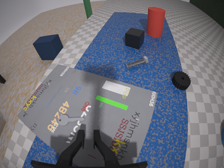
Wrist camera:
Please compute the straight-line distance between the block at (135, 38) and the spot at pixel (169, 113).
About 18.7 centimeters.

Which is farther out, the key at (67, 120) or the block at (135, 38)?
The block.

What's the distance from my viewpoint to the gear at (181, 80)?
About 19.6 centimeters.

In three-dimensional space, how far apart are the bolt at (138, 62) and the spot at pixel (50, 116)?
About 20.1 centimeters.

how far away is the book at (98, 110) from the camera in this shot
About 17.6 centimeters.

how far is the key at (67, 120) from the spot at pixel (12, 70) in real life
About 206.4 centimeters.

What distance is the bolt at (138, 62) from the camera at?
About 23.5 centimeters.

